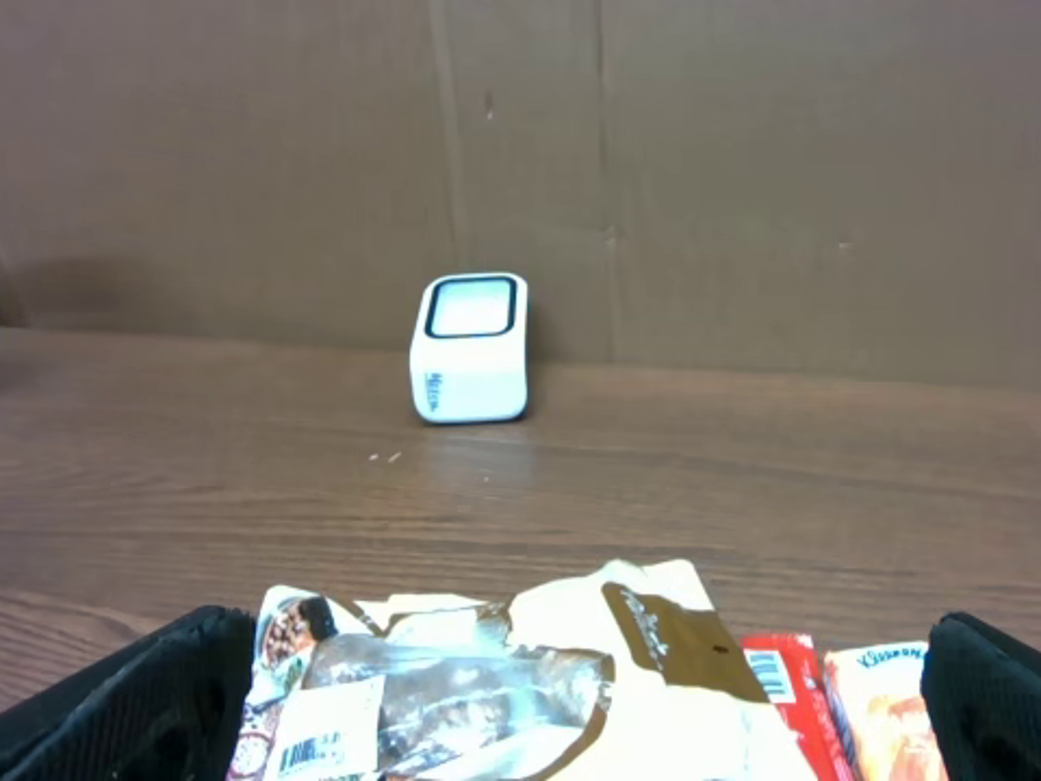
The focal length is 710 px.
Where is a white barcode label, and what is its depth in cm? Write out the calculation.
Position in the image: (766, 662)
Endpoints: (760, 650), (787, 704)
Apparent size = √((787 − 760)² + (704 − 650)²) = 60 px
Actual size ≈ 2.7 cm
Distance = focal length × actual size ÷ apparent size = 710 × 2.7 ÷ 60 = 32.0 cm
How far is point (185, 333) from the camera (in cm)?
80.3
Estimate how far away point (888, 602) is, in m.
0.359
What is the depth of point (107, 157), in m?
0.735
